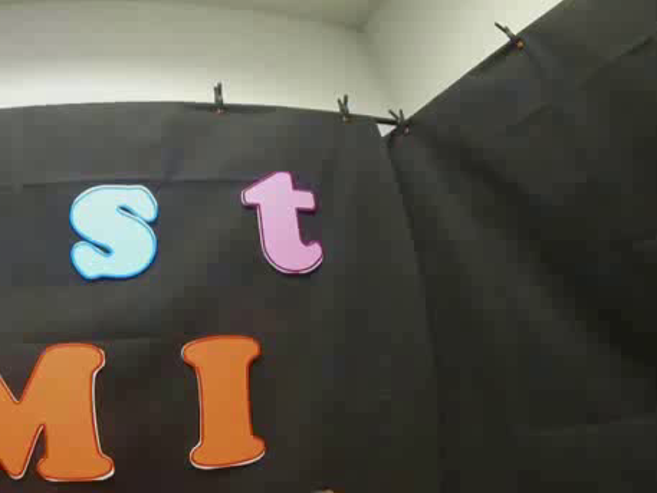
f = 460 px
**Is it more than 2 metres from the camera to the spot at pixel <174, 255>?**
No

**How much distance separates the camera from the spot at pixel <270, 316>? In m, please. Reply in plain English.**
The depth at the spot at pixel <270, 316> is 1.031 metres.

**Seen from the camera, which is farther off, the spot at pixel <25, 417> or the spot at pixel <347, 275>? Reply in plain English.**
Of the two, the spot at pixel <25, 417> and the spot at pixel <347, 275>, the farther is the spot at pixel <347, 275>.

